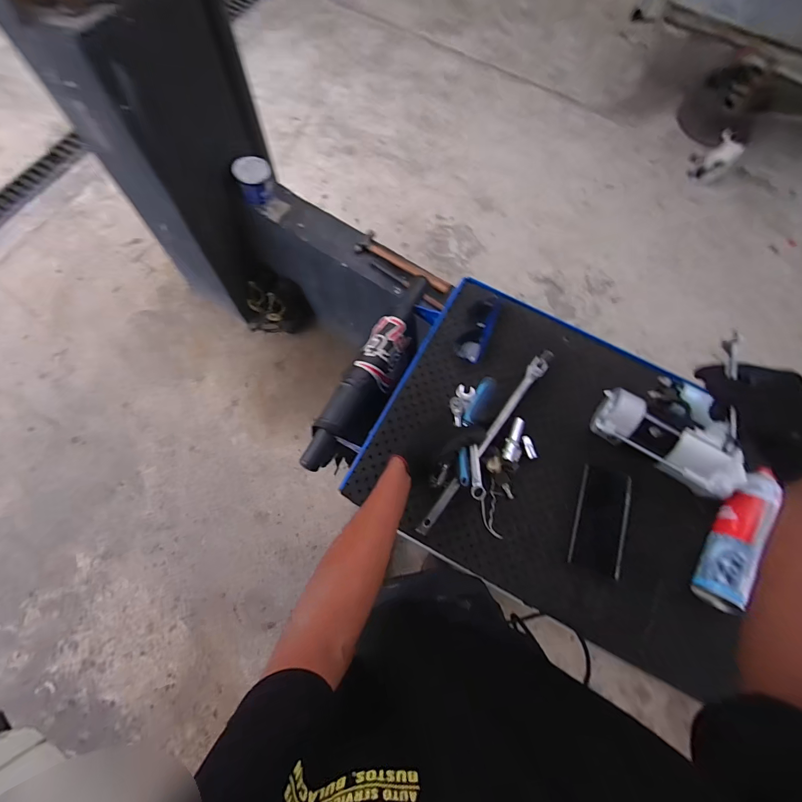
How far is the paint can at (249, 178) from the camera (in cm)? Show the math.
Edge pixels: (254, 156), (254, 207)
Actual size parallel to the image plane ≈ 16.1 cm
Size in pixels = 207 - 156 = 51 px
Focal length ≈ 390 px
Depth = focal length × actual size / size in pixels = 390 × 16.1 / 51 = 123.1 cm
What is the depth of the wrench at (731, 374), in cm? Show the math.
Edge pixels: (733, 331), (731, 435)
Actual size parallel to the image plane ≈ 12.9 cm
Size in pixels = √((733 - 731)² + (435 - 331)²) = 104 px
Depth = focal length × actual size / size in pixels = 390 × 12.9 / 104 = 48.4 cm
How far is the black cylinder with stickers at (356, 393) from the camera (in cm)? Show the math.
Edge pixels: (406, 321), (312, 472)
Actual size parallel to the image plane ≈ 32.7 cm
Size in pixels = √((406 - 312)² + (472 - 321)²) = 178 px
Depth = focal length × actual size / size in pixels = 390 × 32.7 / 178 = 71.6 cm
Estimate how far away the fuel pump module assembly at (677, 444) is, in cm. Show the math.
Edge pixels: (602, 398), (746, 483)
Actual size parallel to the image plane ≈ 25.9 cm
Size in pixels = √((746 - 602)² + (483 - 398)²) = 167 px
Depth = focal length × actual size / size in pixels = 390 × 25.9 / 167 = 60.5 cm
